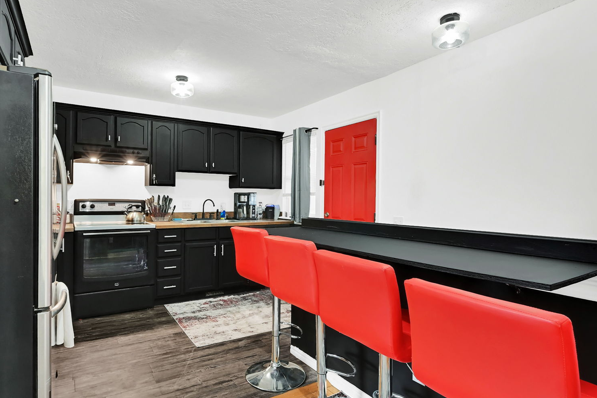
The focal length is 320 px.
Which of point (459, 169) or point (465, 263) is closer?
point (465, 263)

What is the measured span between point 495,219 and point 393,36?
169cm

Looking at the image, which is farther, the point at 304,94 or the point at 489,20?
the point at 304,94

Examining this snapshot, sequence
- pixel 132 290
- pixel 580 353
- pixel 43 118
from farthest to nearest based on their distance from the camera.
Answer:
pixel 132 290 > pixel 43 118 > pixel 580 353

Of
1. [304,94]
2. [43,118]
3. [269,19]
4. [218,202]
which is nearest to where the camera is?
[43,118]

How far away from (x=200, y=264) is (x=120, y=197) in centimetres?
132

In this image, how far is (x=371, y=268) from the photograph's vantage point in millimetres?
1207

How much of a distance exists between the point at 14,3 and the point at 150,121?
7.95 ft

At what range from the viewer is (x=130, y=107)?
4.19 meters

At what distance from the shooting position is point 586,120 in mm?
2275

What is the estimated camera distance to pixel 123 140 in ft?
12.8

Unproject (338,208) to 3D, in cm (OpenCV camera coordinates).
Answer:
(48, 12, 415)

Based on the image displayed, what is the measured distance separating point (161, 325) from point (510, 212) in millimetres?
3261

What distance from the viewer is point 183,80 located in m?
3.56

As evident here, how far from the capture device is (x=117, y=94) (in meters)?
4.06

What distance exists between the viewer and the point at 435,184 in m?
3.12

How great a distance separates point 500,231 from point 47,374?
3.11 meters

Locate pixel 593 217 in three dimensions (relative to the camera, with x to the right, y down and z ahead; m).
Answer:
(1.91, 0.12, 2.25)

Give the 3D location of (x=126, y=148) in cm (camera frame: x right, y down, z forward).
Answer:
(-219, -63, 394)

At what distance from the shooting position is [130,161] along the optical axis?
13.0 ft

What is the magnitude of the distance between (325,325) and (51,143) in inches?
72.6

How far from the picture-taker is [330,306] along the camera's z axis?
1.44 metres

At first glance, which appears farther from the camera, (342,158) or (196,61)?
(342,158)
